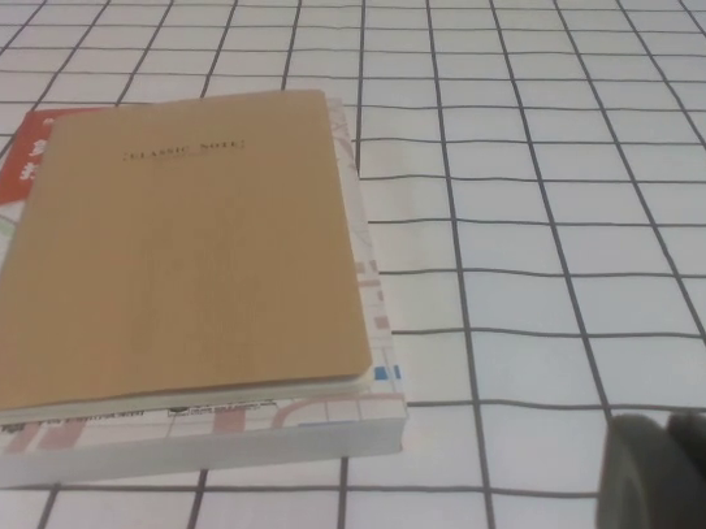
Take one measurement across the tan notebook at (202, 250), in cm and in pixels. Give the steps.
True size ≈ 13.9 cm
Endpoints: (1, 269), (347, 238)
Apparent size = √((347 - 1)² + (269 - 238)²) = 347 px
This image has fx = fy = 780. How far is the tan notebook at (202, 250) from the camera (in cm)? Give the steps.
Distance = focal length × true size / apparent size = 780 × 13.9 / 347 = 31.2 cm
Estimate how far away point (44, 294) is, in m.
0.304
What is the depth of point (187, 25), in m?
0.565
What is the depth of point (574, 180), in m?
0.411
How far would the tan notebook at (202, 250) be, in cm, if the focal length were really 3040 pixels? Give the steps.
Distance = focal length × true size / apparent size = 3040 × 13.9 / 347 = 121.8 cm
